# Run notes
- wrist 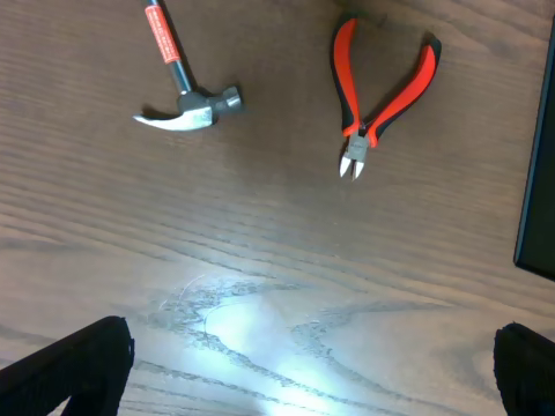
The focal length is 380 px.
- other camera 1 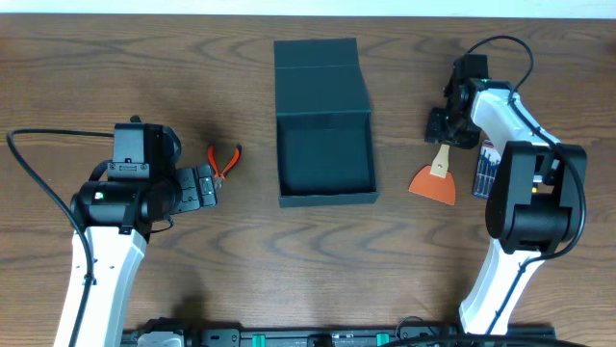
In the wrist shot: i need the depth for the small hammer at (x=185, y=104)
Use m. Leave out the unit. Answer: 0.239
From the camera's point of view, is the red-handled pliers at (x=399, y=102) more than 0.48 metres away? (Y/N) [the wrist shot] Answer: N
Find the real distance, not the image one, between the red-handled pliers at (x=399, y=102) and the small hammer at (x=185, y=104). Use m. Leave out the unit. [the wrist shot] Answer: 0.136
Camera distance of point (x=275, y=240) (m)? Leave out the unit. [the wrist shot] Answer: 0.256
